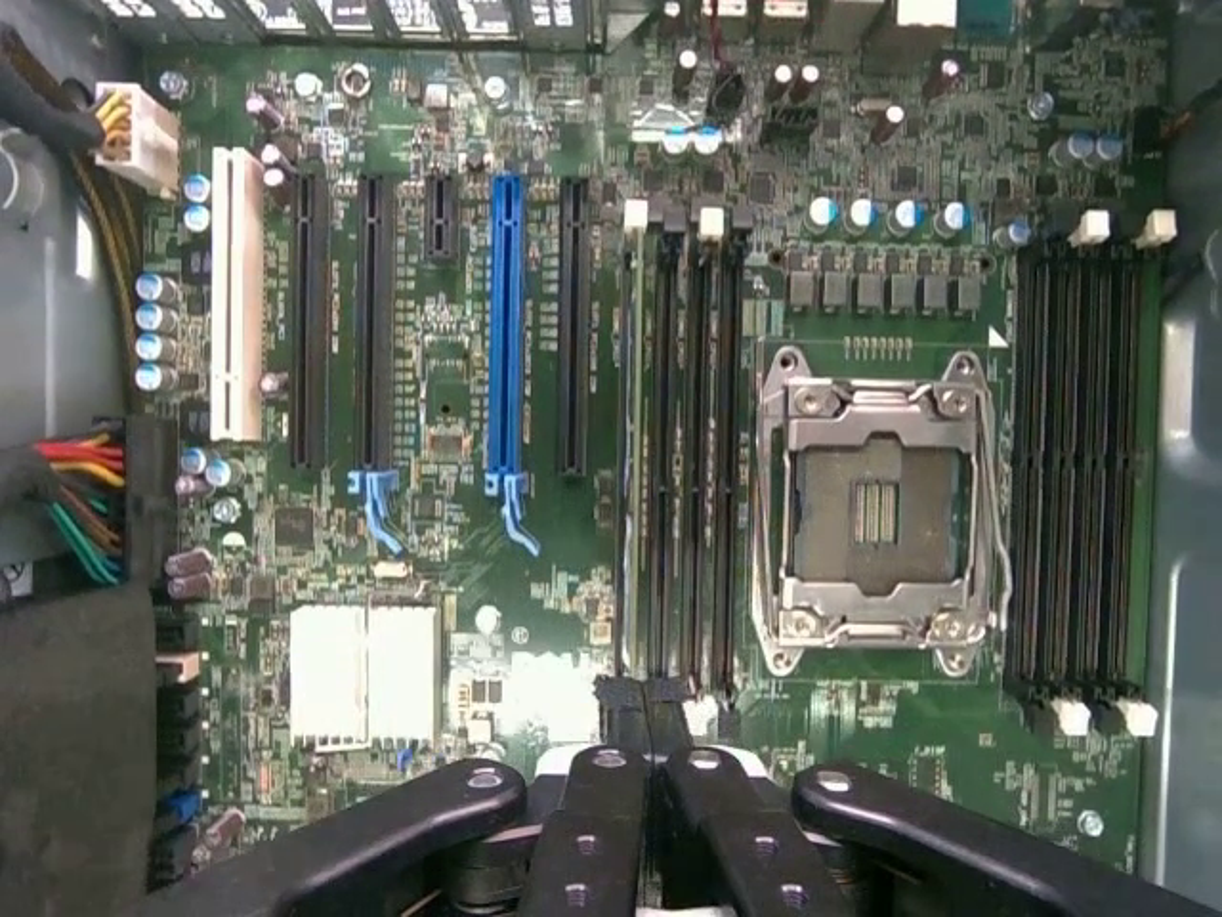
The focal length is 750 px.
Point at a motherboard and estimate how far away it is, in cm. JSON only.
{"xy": [707, 358], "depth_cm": 23.3}
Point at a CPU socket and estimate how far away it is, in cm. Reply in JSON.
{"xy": [875, 533], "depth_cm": 23.3}
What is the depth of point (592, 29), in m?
0.22
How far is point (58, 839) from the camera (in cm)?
17.6
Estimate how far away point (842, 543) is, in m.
0.23
